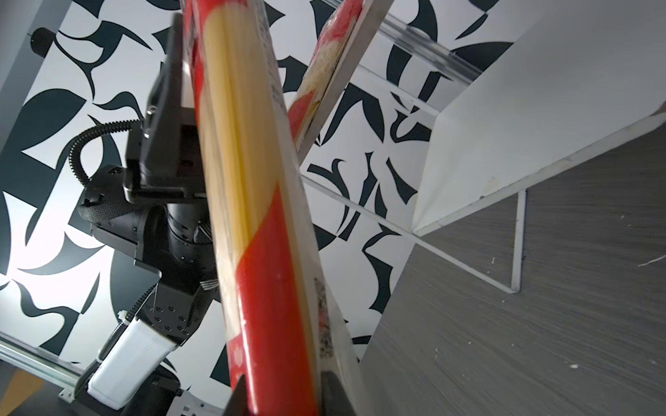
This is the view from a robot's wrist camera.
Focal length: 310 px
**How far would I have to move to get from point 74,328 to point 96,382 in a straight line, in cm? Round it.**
They're about 42cm apart.

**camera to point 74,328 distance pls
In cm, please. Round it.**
66cm from the camera.

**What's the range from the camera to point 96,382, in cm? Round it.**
I'd say 37cm.

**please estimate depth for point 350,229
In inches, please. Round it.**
About 31in.

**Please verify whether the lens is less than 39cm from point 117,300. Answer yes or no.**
no

